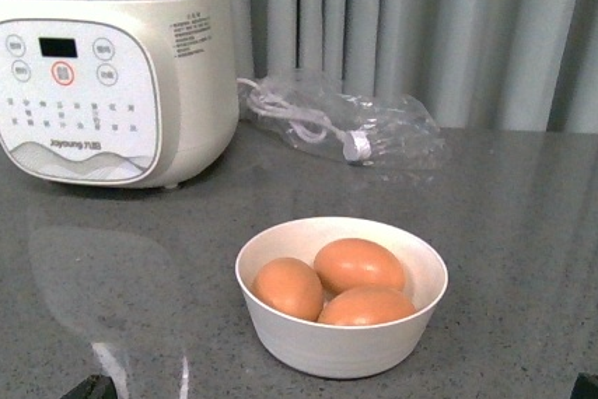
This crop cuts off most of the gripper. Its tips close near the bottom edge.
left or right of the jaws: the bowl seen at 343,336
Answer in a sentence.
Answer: The bowl seen at 343,336 is positioned to the gripper's right.
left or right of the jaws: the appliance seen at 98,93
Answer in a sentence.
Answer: The appliance seen at 98,93 is positioned to the gripper's left.
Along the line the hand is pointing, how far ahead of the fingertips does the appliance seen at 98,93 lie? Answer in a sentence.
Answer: The approach-axis offset between the TCP and the appliance seen at 98,93 is 37.2 centimeters.
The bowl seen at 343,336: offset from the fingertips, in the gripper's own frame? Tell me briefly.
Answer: Move 1.9 centimeters right, 9.5 centimeters down and 14.2 centimeters forward.
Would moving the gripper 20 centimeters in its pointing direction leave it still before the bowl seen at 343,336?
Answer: no
